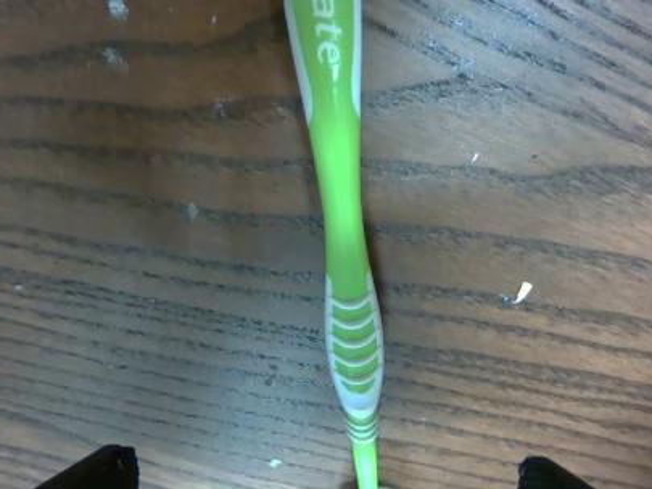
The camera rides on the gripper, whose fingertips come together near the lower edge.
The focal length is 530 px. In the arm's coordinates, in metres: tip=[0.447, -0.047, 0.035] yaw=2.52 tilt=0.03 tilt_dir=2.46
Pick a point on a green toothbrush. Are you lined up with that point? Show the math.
Green toothbrush: at (359, 364)
Going straight down, the gripper lands at: (316, 349)
Offset right in the picture ≈ 0.011 m
Offset up in the picture ≈ -0.001 m
Picture right, in the arm's axes = (cos(yaw), sin(yaw)) = (cos(2.52), sin(2.52)) = (-0.813, 0.582)
Picture up, in the arm's axes = (-sin(yaw), cos(yaw)) = (-0.582, -0.813)
Move = offset right × picture right + offset up × picture up = 0.011 × (-0.813, 0.582) + (-0.001) × (-0.582, -0.813) = (-0.008, 0.007) m
Target = tip + move = (0.447, -0.047) + (-0.008, 0.007) = (0.439, -0.040) m
Distance to move = √((-0.008)² + 0.007²) = 0.011 m
Lined up (within 0.02 m)? 0.011 < 0.02, so yes
